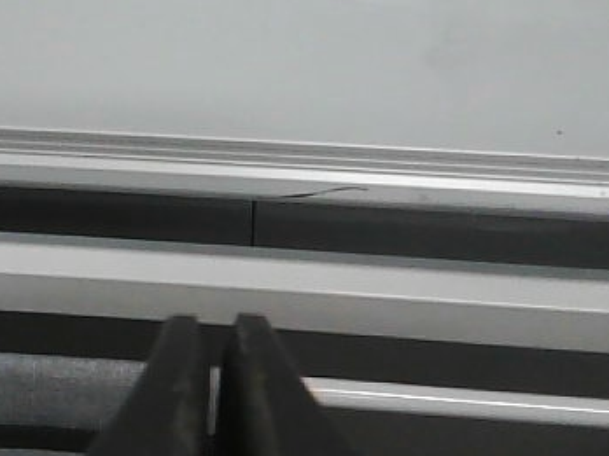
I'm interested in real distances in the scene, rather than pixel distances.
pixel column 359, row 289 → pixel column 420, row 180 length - 0.048 m
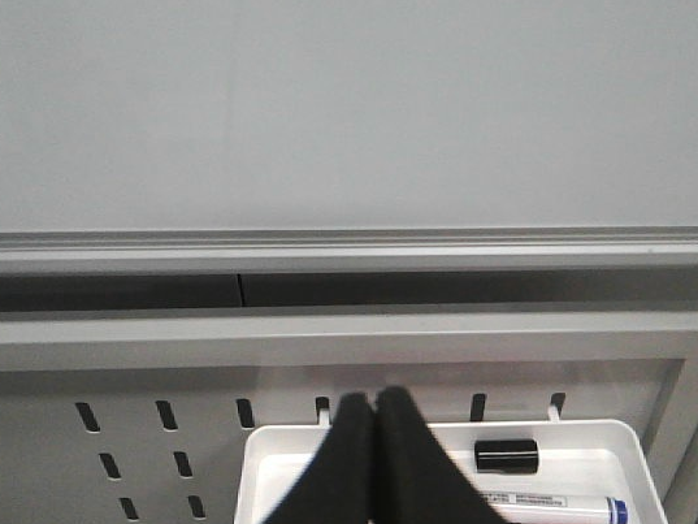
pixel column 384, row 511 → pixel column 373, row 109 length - 0.156 m
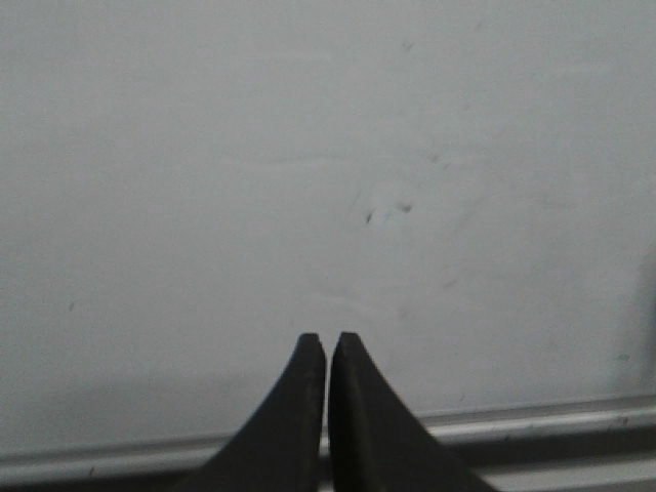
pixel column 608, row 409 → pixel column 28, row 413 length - 0.298 m
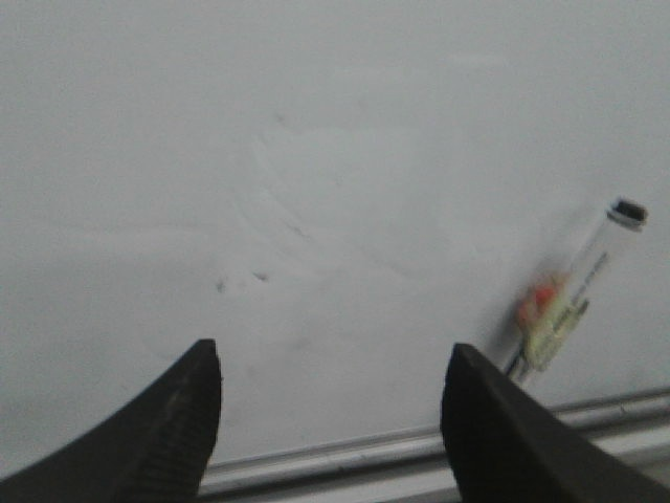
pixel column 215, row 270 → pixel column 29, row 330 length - 0.075 m
